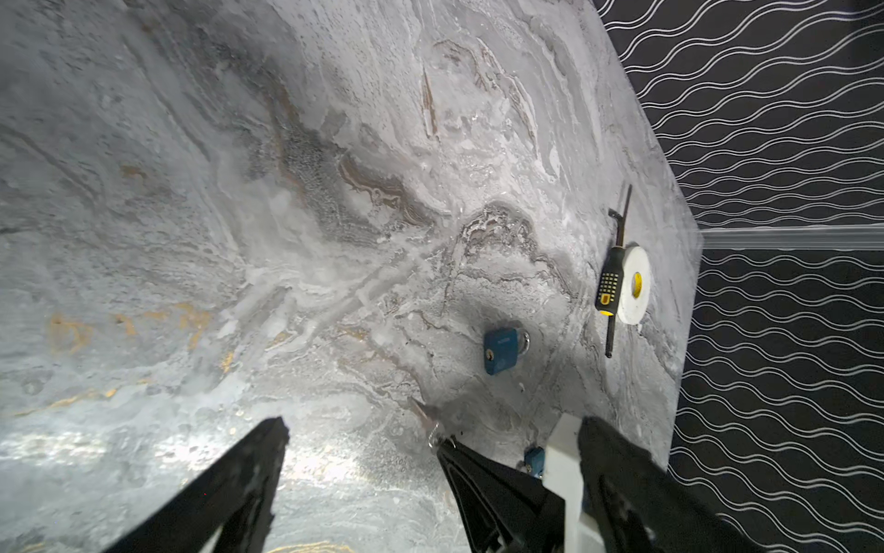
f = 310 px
> distance left right from fingers to the blue padlock @ <508, 342>, in cm? Round it.
Right by 8 cm.
> Along the viewing direction, how far away is the blue padlock @ <508, 342>, in cm? Round it.
31 cm.
